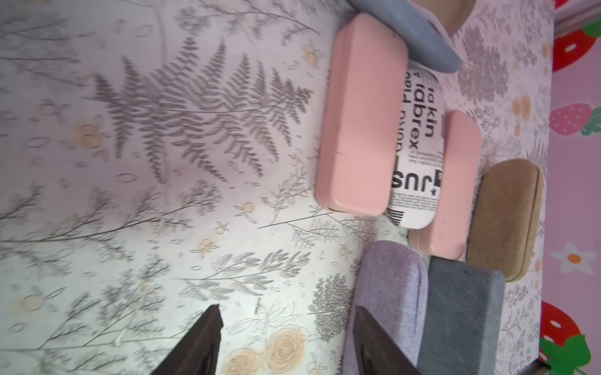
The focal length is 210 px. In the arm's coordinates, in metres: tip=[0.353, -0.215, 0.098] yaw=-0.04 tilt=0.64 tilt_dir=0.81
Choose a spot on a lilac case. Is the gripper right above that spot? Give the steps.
Lilac case: pixel (389, 286)
Spot straight below the gripper: (247, 259)
Error right in the picture ≈ 0.114 m
Error up in the picture ≈ -0.026 m
Picture right, in the arm's axes = (cos(yaw), sin(yaw)) = (cos(-0.04), sin(-0.04)) = (0.999, -0.040)
Picture up, in the arm's axes = (-sin(yaw), cos(yaw)) = (0.040, 0.999)
Move = error right × picture right + error up × picture up = 0.114 × (0.999, -0.040) + (-0.026) × (0.040, 0.999) = (0.113, -0.031) m
Goal = tip + move = (0.353, -0.215) + (0.113, -0.031) = (0.466, -0.246) m
Distance to move = √(0.113² + (-0.031)²) = 0.117 m
Lined up (within 0.02 m)? 0.117 ≥ 0.02, so no
